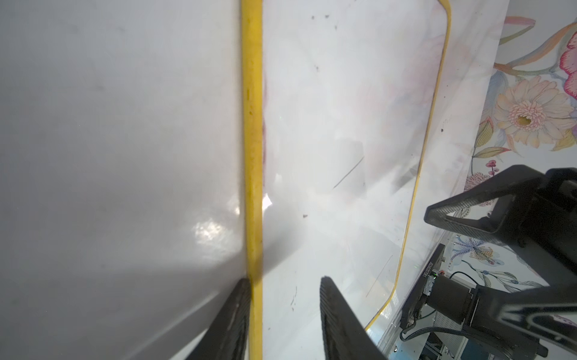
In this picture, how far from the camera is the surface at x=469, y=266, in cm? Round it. The camera sees the surface at x=469, y=266 at a depth of 64 centimetres.
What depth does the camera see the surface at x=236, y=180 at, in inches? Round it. From where the picture was taken, the surface at x=236, y=180 is about 3 inches away.
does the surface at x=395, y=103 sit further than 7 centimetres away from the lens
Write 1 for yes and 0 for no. 1
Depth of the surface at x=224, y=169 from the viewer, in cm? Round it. Seen from the camera, the surface at x=224, y=169 lies at a depth of 7 centimetres.
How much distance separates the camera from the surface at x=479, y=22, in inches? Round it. The surface at x=479, y=22 sits 10 inches from the camera.
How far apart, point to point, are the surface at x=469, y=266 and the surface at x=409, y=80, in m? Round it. As the crow flies, the surface at x=469, y=266 to the surface at x=409, y=80 is 0.77 metres.
